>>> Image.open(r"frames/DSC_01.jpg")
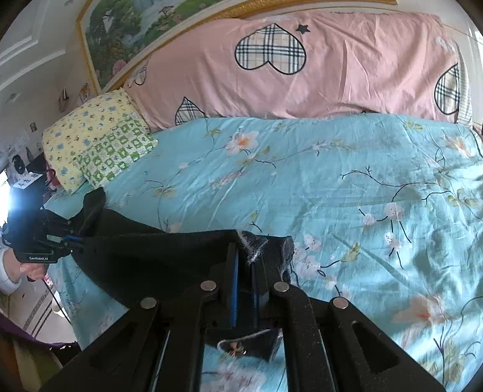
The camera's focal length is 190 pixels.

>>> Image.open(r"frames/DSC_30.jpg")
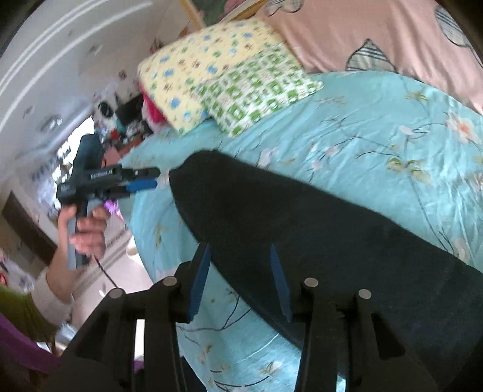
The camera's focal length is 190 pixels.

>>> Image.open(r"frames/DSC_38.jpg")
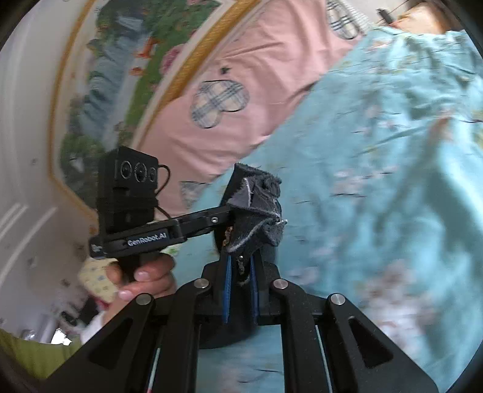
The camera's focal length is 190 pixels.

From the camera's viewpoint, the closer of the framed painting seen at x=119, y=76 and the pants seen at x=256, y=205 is the pants.
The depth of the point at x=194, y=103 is 61.5 centimetres.
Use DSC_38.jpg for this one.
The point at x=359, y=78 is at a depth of 29.1 centimetres.
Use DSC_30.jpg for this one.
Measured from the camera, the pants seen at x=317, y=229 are 17.9 centimetres away.
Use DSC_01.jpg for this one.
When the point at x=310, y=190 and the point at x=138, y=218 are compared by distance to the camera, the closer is the point at x=310, y=190.
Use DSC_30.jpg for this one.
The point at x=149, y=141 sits 58.3 centimetres from the camera.
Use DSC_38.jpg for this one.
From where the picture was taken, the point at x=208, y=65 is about 67.3 centimetres away.
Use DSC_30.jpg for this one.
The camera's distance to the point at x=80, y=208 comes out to 20.1 centimetres.
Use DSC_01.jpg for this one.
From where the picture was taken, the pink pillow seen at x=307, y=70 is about 42.9 centimetres away.
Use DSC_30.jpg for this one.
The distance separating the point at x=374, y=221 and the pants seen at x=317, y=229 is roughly 6.5 centimetres.
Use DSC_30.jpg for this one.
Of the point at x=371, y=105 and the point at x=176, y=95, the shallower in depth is the point at x=371, y=105.
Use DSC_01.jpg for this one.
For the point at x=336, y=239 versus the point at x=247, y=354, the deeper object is the point at x=336, y=239.
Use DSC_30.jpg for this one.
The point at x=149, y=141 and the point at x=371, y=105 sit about 68.1 centimetres from each other.
